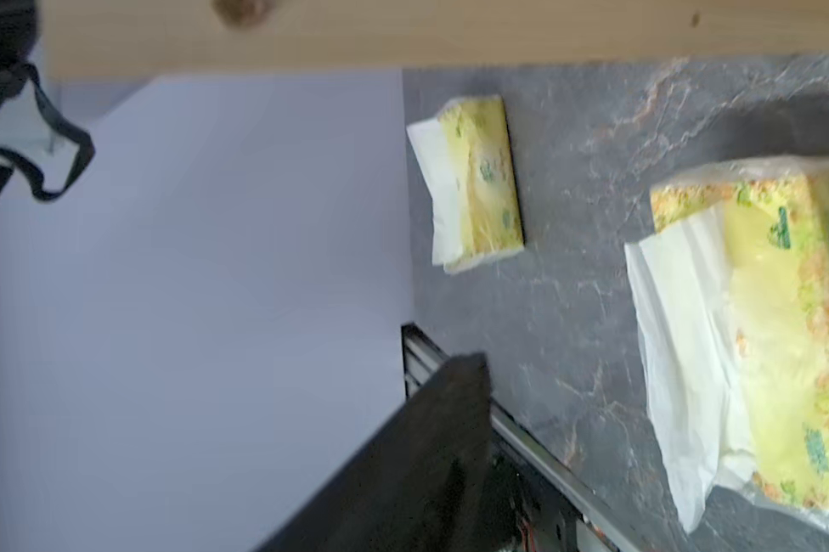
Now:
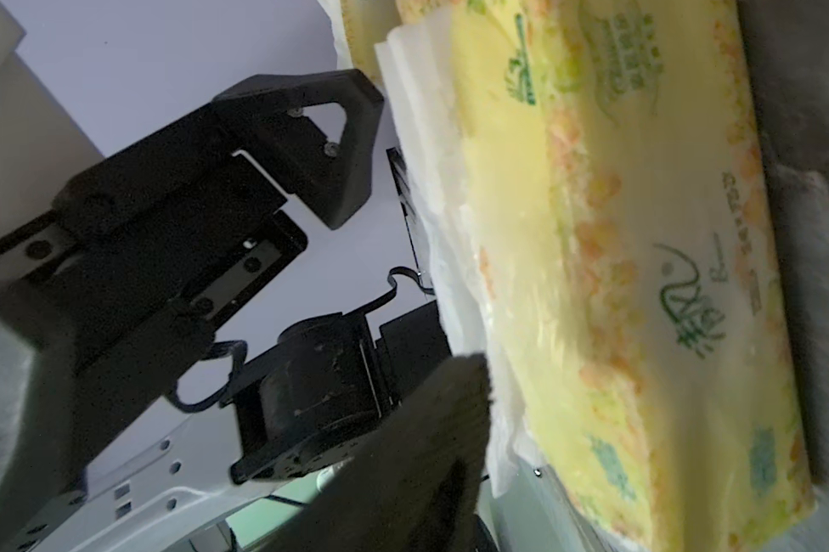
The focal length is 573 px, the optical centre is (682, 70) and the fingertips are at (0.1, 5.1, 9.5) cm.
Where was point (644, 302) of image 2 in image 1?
out of view
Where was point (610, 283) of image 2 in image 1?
out of view
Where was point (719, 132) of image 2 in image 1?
out of view
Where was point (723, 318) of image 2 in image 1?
out of view
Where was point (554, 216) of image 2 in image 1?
[801, 301]
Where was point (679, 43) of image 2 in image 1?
out of view
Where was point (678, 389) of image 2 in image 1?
out of view
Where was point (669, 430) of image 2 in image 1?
out of view
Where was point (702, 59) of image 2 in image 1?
out of view
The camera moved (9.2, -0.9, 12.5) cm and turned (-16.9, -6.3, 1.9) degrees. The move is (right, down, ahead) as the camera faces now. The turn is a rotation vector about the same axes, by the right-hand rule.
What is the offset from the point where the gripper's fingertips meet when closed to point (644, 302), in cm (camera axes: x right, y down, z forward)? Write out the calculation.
In image 1: out of view, so can't triangulate
Depth by eye ≈ 9.4 cm
Right of the camera ≈ -0.6 cm
Down from the camera ≈ 3.6 cm
Offset = (right, down, depth) − fingertips = (-0.6, 3.6, 9.4) − (0.1, 5.1, 9.5) = (-0.7, -1.5, -0.1) cm
Would the fingertips close on that exact spot? maybe
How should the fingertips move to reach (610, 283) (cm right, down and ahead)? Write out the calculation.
In image 1: out of view, so can't triangulate
Depth by eye ≈ 9.2 cm
Right of the camera ≈ -1.2 cm
Down from the camera ≈ 3.2 cm
Offset = (right, down, depth) − fingertips = (-1.2, 3.2, 9.2) − (0.1, 5.1, 9.5) = (-1.3, -1.9, -0.3) cm
Would the fingertips close on that exact spot? no
